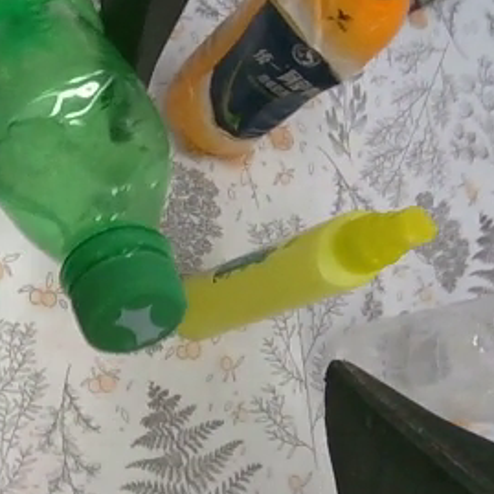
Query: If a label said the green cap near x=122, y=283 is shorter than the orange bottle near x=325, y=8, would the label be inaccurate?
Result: no
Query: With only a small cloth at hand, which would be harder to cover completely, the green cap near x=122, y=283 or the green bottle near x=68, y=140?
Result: the green bottle
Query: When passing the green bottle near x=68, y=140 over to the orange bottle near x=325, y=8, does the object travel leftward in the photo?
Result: no
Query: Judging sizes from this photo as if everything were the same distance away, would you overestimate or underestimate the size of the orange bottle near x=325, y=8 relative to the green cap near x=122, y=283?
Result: underestimate
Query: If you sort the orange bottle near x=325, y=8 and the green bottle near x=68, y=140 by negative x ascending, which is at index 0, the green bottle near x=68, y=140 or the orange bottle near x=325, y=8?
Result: the orange bottle
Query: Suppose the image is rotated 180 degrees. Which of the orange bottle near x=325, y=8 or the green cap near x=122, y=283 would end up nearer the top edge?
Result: the green cap
